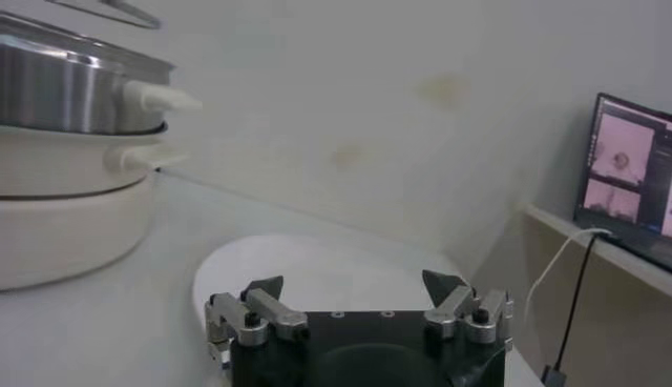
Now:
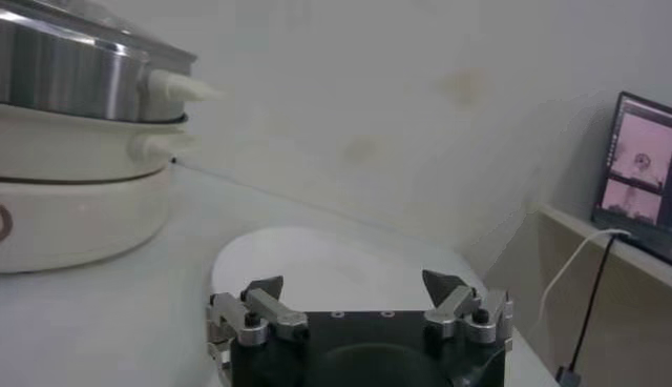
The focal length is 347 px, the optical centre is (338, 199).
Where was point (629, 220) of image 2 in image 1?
[610, 218]
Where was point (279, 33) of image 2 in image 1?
[262, 39]
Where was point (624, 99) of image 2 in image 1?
[602, 100]
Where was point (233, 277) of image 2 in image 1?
[216, 286]
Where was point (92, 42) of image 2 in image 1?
[64, 55]
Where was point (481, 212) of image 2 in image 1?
[467, 214]
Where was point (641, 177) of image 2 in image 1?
[620, 176]
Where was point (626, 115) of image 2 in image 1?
[604, 115]
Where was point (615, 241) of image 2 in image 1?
[597, 240]
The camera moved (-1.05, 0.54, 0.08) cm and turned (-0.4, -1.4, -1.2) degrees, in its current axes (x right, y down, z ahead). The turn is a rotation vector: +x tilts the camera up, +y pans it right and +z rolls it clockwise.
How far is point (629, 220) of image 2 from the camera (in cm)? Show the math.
Same point in image 1: (610, 218)
Lens distortion: small
With the camera's turn undone = (610, 218) rotated by (0.4, 1.4, 1.2) degrees = (623, 222)
Parallax in x = 623 − 629 = -6 px, too small to triangulate
Estimated depth ≈ 62.3 cm
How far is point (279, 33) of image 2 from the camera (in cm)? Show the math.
Same point in image 1: (262, 39)
Lens distortion: small
With the camera's turn undone = (262, 39) rotated by (0.4, 1.4, 1.2) degrees = (274, 35)
Parallax in x = 274 − 279 = -5 px, too small to triangulate
Estimated depth ≈ 64.9 cm
